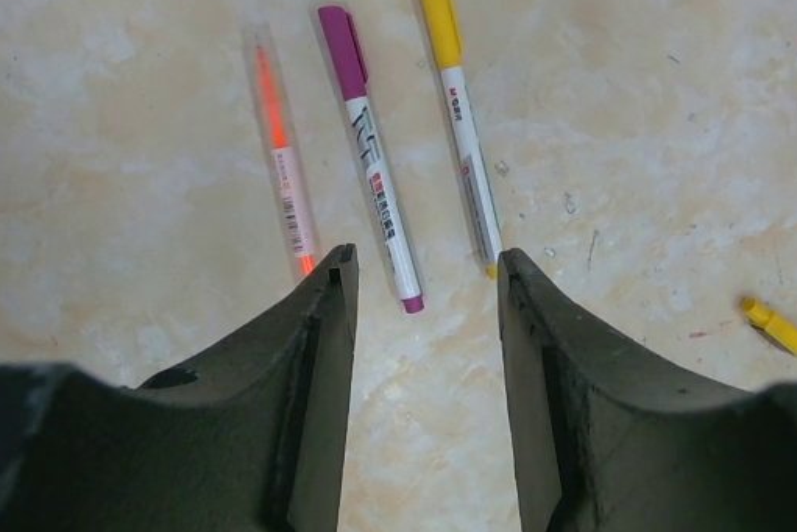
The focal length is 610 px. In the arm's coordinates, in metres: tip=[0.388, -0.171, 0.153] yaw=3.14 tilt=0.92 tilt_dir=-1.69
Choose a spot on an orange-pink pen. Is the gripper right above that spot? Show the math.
Orange-pink pen: pixel (283, 161)
Where the gripper would land: (393, 242)
Error right in the picture ≈ -0.048 m
Error up in the picture ≈ 0.036 m
Picture right, in the arm's axes = (cos(yaw), sin(yaw)) = (cos(3.14), sin(3.14)) = (-1.000, 0.002)
Picture up, in the arm's axes = (-sin(yaw), cos(yaw)) = (-0.002, -1.000)
Move = error right · picture right + error up · picture up = -0.048 · (-1.000, 0.002) + 0.036 · (-0.002, -1.000) = (0.048, -0.036) m
Goal = tip + move = (0.388, -0.171) + (0.048, -0.036) = (0.436, -0.207) m
Length of the move = √(0.048² + (-0.036)²) = 0.060 m
Lined up (within 0.02 m)? 0.060 ≥ 0.02, so no
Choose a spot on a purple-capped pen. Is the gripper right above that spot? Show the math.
Purple-capped pen: pixel (373, 180)
Where the gripper would land: (393, 242)
Error right in the picture ≈ -0.008 m
Error up in the picture ≈ 0.028 m
Picture right, in the arm's axes = (cos(yaw), sin(yaw)) = (cos(3.14), sin(3.14)) = (-1.000, 0.002)
Picture up, in the arm's axes = (-sin(yaw), cos(yaw)) = (-0.002, -1.000)
Move = error right · picture right + error up · picture up = -0.008 · (-1.000, 0.002) + 0.028 · (-0.002, -1.000) = (0.008, -0.028) m
Goal = tip + move = (0.388, -0.171) + (0.008, -0.028) = (0.396, -0.199) m
Length of the move = √(0.008² + (-0.028)²) = 0.029 m
Lined up (within 0.02 m)? 0.029 ≥ 0.02, so no
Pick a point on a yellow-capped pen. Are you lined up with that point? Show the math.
Yellow-capped pen: pixel (459, 131)
Where the gripper would land: (393, 242)
Error right in the picture ≈ 0.030 m
Error up in the picture ≈ 0.050 m
Picture right, in the arm's axes = (cos(yaw), sin(yaw)) = (cos(3.14), sin(3.14)) = (-1.000, 0.002)
Picture up, in the arm's axes = (-sin(yaw), cos(yaw)) = (-0.002, -1.000)
Move = error right · picture right + error up · picture up = 0.030 · (-1.000, 0.002) + 0.050 · (-0.002, -1.000) = (-0.030, -0.050) m
Goal = tip + move = (0.388, -0.171) + (-0.030, -0.050) = (0.358, -0.221) m
Length of the move = √((-0.030)² + (-0.050)²) = 0.058 m
Lined up (within 0.02 m)? 0.058 ≥ 0.02, so no
